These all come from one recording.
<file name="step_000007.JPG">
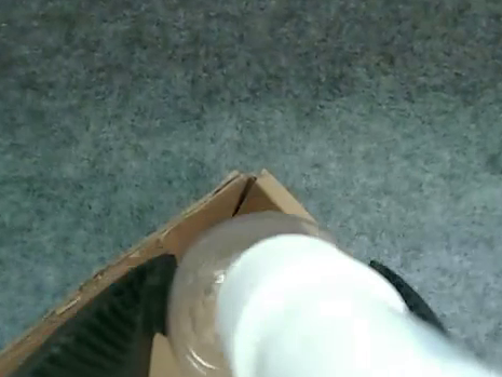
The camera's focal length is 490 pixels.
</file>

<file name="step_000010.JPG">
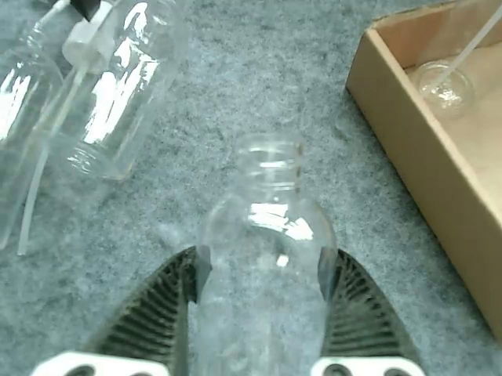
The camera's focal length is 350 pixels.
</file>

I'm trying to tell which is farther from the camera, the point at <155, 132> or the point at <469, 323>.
The point at <155, 132>
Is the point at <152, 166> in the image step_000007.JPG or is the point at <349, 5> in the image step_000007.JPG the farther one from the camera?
The point at <349, 5> in the image step_000007.JPG
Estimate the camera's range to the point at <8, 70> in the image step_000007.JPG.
193 millimetres
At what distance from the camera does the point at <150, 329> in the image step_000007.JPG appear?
103 millimetres
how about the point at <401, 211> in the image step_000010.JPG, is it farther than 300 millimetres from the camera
No
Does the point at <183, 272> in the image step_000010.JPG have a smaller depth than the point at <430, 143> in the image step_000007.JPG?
Yes
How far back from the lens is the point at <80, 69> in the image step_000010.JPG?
201 millimetres
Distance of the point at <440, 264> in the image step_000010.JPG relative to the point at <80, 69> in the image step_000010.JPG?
216 millimetres
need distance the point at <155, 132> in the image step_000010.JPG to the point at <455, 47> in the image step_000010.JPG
183 millimetres
